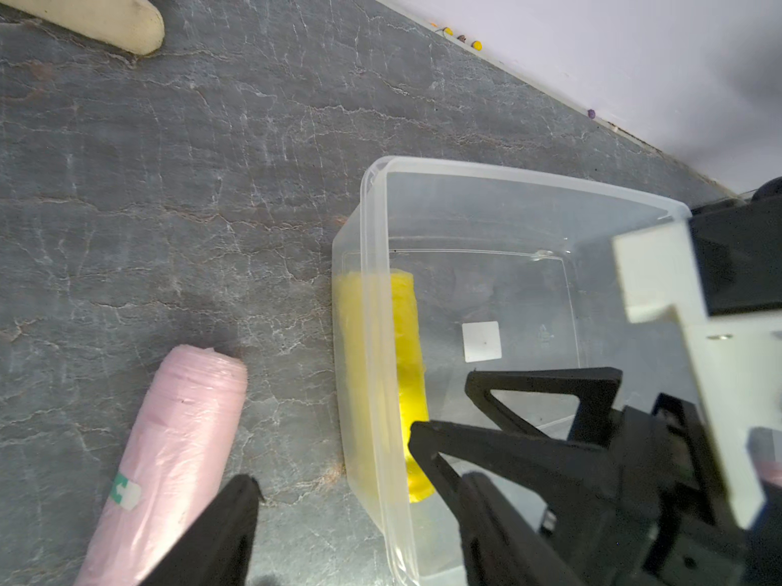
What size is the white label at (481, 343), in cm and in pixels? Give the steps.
Physical span ~ 3.1 cm
Edge pixels: (480, 322), (483, 360)
Apparent span = sqrt((483 - 480)**2 + (360 - 322)**2) = 38 px
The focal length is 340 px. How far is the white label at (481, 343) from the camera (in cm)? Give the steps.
Depth = focal length * physical span / apparent span = 340 * 3.1 / 38 = 27.7 cm
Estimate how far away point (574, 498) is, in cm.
11.0
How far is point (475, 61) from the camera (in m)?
0.34
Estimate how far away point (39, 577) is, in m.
0.17
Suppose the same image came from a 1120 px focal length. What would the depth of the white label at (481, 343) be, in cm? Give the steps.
Depth = focal length * physical span / apparent span = 1120 * 3.1 / 38 = 91.4 cm
